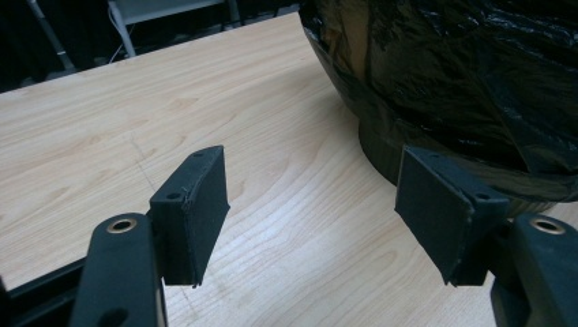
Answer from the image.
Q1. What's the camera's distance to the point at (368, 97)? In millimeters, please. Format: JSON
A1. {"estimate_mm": 236}

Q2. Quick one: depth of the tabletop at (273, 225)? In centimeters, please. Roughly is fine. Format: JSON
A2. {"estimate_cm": 24}

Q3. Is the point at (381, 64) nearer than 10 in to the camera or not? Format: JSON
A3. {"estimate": true}

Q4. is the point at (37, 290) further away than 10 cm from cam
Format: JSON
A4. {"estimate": false}

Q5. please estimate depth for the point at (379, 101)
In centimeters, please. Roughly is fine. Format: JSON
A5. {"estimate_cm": 23}

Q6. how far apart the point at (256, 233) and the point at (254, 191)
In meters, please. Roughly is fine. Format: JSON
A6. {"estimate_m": 0.04}

